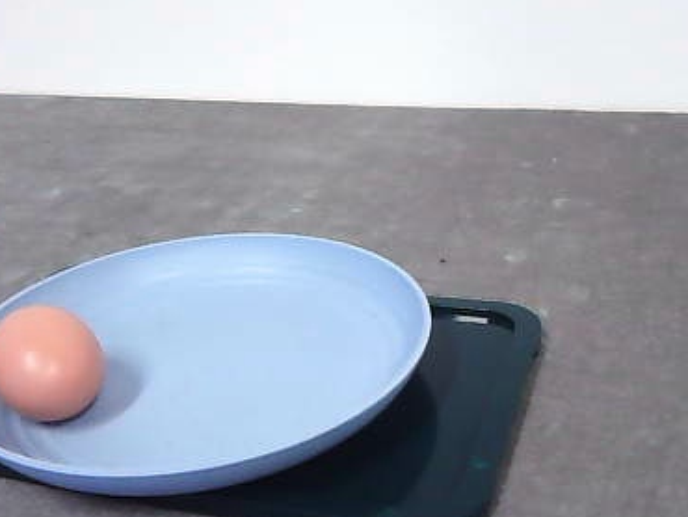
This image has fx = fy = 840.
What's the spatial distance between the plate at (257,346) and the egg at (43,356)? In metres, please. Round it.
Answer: 0.09 metres
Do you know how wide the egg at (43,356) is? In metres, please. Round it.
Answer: 0.05 metres
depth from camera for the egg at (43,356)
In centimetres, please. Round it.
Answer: 32 centimetres
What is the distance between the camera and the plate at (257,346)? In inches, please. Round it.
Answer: 15 inches
